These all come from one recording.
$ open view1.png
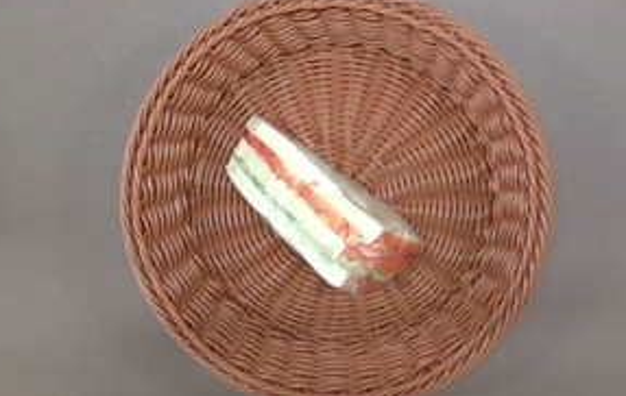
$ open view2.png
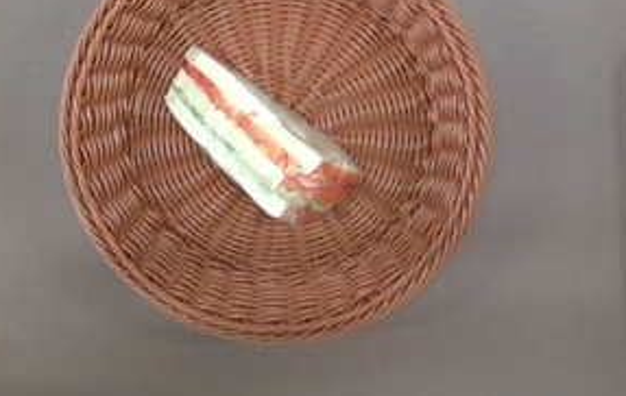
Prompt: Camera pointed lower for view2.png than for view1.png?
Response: yes

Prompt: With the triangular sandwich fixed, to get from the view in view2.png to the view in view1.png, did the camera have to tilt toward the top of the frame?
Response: yes

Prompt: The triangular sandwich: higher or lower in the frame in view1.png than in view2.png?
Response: lower

